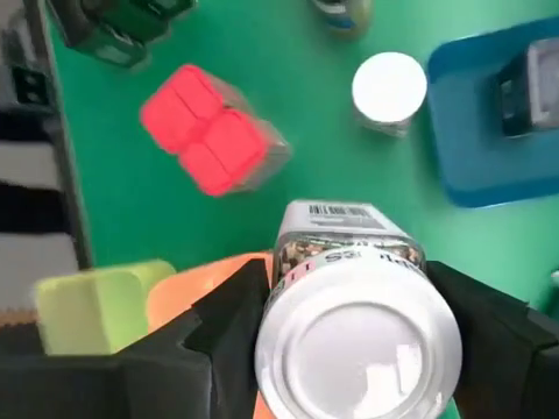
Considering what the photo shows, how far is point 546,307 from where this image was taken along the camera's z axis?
0.321m

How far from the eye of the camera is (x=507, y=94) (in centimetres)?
28.8

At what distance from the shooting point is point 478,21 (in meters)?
0.315

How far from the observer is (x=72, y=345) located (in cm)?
40.9

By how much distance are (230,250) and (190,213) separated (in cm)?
5.9

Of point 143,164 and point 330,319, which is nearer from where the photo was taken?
point 330,319

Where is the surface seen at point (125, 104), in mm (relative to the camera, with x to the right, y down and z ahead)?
(-166, -114, 421)

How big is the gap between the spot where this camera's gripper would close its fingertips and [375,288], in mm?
30

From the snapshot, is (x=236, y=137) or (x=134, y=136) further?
(x=134, y=136)

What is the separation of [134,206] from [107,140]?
0.079 m

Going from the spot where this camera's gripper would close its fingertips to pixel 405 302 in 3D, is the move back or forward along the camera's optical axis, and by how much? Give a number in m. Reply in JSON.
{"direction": "back", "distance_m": 0.031}

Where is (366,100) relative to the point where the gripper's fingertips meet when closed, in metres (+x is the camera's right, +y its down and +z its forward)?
(0.039, -0.092, 0.140)

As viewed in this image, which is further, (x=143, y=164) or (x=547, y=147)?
(x=143, y=164)

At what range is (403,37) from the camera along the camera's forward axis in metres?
0.334

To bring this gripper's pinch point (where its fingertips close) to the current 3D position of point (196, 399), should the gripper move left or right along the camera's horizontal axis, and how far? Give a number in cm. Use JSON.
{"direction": "left", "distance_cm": 3.3}

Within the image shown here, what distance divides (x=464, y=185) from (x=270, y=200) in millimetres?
185

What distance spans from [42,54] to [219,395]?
1.626 feet

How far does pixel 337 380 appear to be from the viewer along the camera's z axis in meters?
0.080

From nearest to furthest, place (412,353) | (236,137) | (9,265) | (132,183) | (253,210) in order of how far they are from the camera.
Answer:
1. (412,353)
2. (236,137)
3. (253,210)
4. (132,183)
5. (9,265)

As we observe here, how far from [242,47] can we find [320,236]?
32.6 centimetres

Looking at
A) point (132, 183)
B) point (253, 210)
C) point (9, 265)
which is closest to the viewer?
point (253, 210)

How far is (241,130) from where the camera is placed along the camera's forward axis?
301 mm

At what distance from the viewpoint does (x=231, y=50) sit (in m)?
0.381

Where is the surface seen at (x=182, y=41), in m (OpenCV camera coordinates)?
(-0.099, -0.173, 0.395)

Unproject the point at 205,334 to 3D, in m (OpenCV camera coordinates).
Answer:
(-0.013, 0.022, 0.066)

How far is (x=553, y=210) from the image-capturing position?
31.2 centimetres

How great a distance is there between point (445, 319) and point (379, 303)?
0.015m
